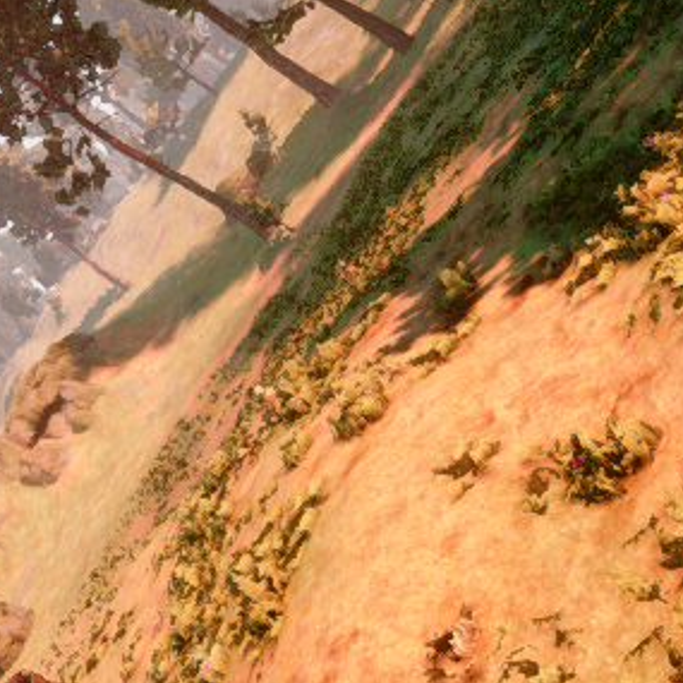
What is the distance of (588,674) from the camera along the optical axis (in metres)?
4.94

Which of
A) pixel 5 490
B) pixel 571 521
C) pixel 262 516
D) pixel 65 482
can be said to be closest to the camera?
pixel 571 521

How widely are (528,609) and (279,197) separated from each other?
46012 millimetres

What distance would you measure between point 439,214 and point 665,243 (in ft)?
28.7

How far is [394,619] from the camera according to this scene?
6189mm

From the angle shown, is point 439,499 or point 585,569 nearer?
point 585,569

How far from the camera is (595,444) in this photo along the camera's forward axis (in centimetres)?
624

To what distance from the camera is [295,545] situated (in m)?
8.09

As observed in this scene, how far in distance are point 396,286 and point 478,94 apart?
10.1 meters

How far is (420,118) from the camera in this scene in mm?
27287

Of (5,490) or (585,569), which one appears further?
(5,490)

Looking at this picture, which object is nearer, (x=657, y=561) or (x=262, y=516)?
(x=657, y=561)

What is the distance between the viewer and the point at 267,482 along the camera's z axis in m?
10.5

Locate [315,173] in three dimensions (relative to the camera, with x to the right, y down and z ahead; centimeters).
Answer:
(-185, -973, 4540)

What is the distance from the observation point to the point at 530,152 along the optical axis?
1387 centimetres

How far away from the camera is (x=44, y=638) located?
35650 mm

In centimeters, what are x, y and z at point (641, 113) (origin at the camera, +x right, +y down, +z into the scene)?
(367, -288, 1074)

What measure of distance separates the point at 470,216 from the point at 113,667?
10.5 m

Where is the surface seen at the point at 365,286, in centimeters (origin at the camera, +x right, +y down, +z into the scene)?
(42, -127, 1844)

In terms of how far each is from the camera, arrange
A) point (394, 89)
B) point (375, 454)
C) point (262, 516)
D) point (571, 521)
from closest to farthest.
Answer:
point (571, 521)
point (375, 454)
point (262, 516)
point (394, 89)

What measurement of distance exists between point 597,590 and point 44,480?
49891 millimetres

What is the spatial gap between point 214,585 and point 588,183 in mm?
7168

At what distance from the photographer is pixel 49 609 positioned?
37893mm
